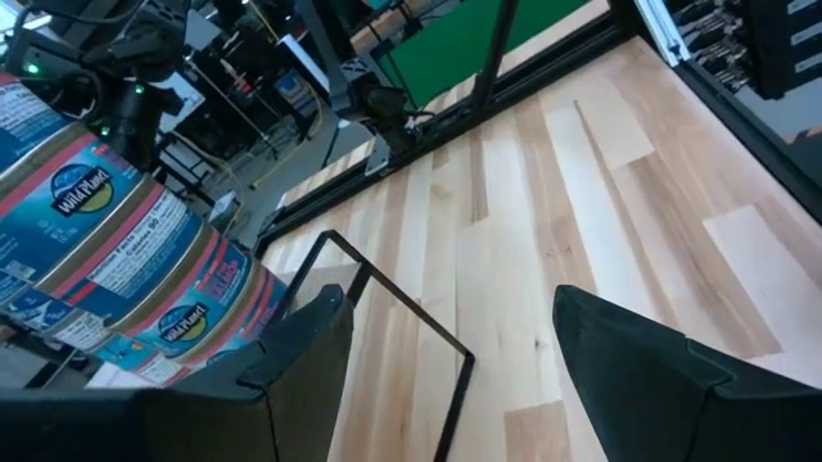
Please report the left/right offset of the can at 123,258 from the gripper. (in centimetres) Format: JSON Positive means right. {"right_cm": -16.4}
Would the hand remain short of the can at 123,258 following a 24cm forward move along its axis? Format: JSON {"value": false}
